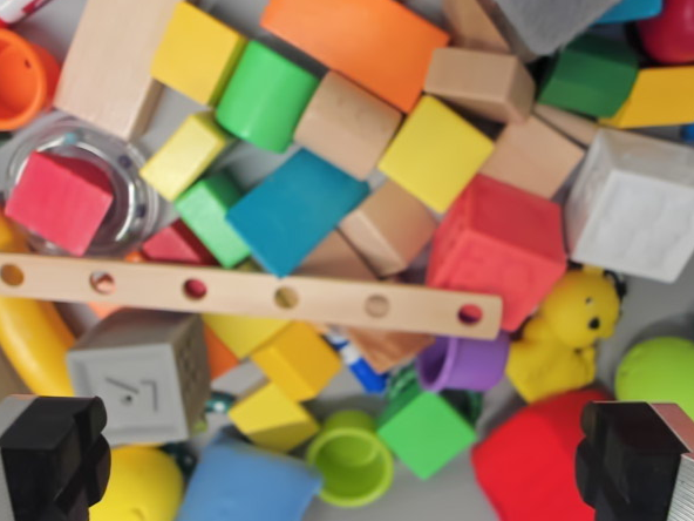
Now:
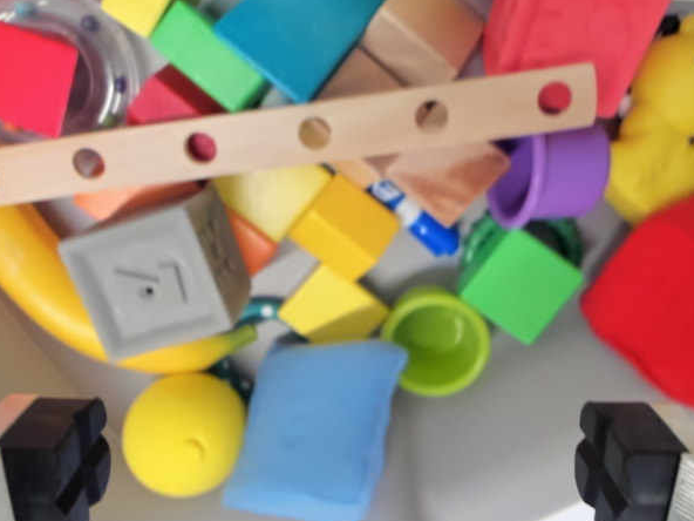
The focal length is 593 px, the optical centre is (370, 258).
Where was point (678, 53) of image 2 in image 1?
[573, 292]
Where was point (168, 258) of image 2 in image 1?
[149, 377]
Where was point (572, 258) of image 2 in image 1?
[471, 416]
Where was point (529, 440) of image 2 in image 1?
out of view
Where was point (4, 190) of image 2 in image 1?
[27, 287]
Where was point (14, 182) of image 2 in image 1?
[38, 282]
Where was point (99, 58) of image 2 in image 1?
[127, 188]
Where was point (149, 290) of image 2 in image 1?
[129, 398]
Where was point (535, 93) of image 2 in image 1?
[456, 308]
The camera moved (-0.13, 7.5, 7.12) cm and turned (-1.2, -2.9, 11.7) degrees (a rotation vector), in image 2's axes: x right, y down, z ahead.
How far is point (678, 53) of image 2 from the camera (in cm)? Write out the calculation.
Same point in image 1: (573, 292)
Lens distortion: small
With the camera's turn undone = (573, 292) rotated by (1.2, 2.9, -11.7) degrees = (608, 234)
Disparity in y = 234 − 53 = 181 px
Pixels from centre = 234 − 258 = -24 px
Depth = (focal length × move down − pixels from centre × move ahead) ÷ disparity = (593 × 7.5 − (-24) × 7.12) ÷ 181 = (4447.5 − (-170.88)) ÷ 181 = 4618.38 ÷ 181 = 25.5 cm
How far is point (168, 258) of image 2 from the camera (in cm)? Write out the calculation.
Same point in image 1: (149, 377)
Lens distortion: small
With the camera's turn undone = (149, 377) rotated by (1.2, 2.9, -11.7) degrees = (210, 401)
Disparity in y = 401 − 258 = 143 px
Pixels from centre = 401 − 258 = 143 px
Depth = (focal length × move down − pixels from centre × move ahead) ÷ disparity = (593 × 7.5 − 143 × 7.12) ÷ 143 = (4447.5 − 1018.16) ÷ 143 = 3429.34 ÷ 143 = 24.0 cm
